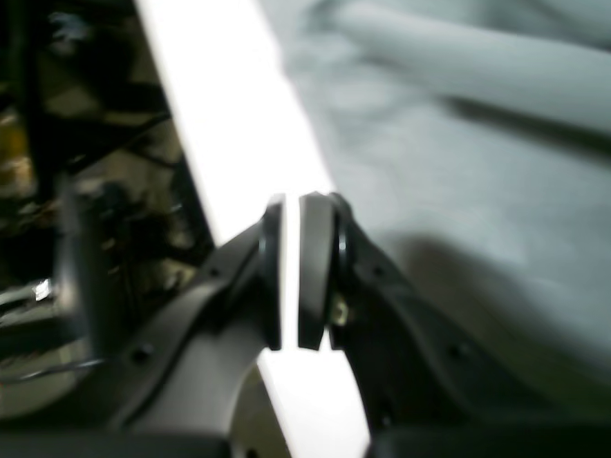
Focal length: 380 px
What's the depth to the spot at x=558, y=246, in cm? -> 12.1 cm
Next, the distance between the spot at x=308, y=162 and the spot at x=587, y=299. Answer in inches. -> 5.6 in
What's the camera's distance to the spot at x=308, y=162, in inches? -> 8.4 in
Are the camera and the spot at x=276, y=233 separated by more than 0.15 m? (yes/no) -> No
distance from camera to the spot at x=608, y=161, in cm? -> 10.6 cm
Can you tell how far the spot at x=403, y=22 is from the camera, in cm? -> 15.3 cm
